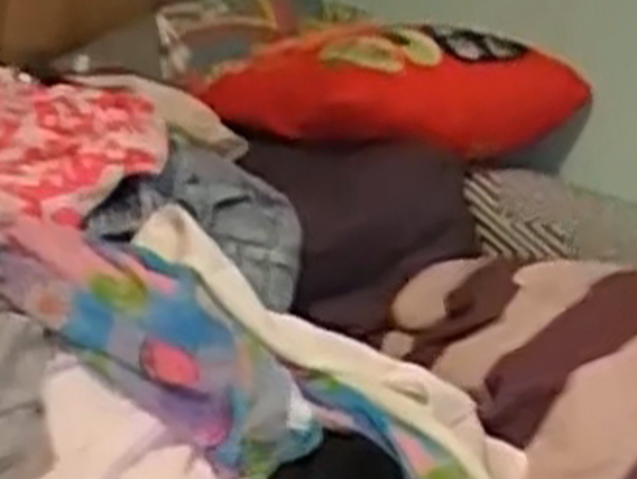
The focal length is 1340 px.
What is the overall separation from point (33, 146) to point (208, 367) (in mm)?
447

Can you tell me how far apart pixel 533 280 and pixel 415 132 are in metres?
0.364

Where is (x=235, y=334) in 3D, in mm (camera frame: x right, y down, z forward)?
(-58, 66, 935)

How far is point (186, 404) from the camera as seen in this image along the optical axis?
2.955 feet

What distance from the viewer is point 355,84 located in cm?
135.5

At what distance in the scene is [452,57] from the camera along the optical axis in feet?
4.502

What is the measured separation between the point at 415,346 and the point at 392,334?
0.234ft

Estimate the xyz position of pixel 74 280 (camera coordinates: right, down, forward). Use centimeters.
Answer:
(-16.8, 2.8, 93.8)

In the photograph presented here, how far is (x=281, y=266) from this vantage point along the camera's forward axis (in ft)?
4.200

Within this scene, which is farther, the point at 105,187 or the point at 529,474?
the point at 105,187

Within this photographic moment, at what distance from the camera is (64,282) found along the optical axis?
934 mm

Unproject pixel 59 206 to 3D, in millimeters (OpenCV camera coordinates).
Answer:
(-232, -29, 1220)

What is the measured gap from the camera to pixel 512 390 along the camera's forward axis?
3.252 feet

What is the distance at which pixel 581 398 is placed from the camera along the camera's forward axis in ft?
3.124

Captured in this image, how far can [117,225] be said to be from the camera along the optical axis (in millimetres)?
1214

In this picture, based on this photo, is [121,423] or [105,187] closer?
[121,423]

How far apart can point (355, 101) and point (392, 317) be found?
0.817 feet

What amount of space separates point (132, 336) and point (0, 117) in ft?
1.437

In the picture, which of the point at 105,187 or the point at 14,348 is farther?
the point at 105,187

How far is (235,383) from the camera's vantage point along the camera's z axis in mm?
917

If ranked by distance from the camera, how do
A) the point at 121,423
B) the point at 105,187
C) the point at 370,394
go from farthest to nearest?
the point at 105,187 → the point at 370,394 → the point at 121,423

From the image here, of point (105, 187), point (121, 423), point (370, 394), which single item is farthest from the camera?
point (105, 187)

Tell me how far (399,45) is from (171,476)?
64.3 centimetres
